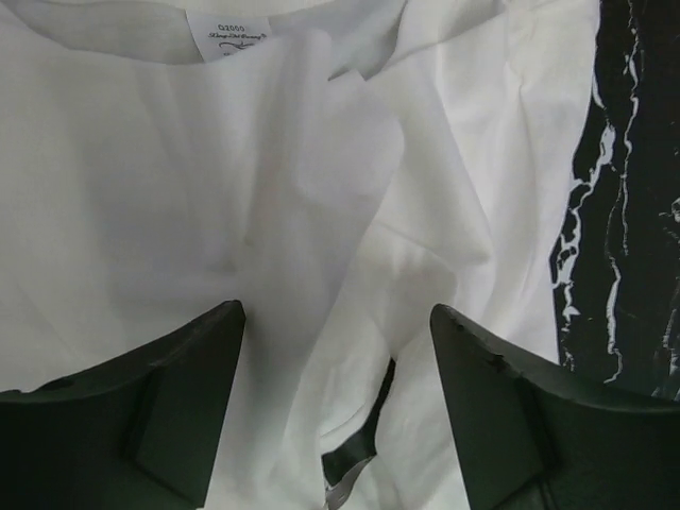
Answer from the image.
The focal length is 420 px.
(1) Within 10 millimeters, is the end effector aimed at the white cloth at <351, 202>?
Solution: No
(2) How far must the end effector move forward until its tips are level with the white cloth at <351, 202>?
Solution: Something like 2.7 centimeters.
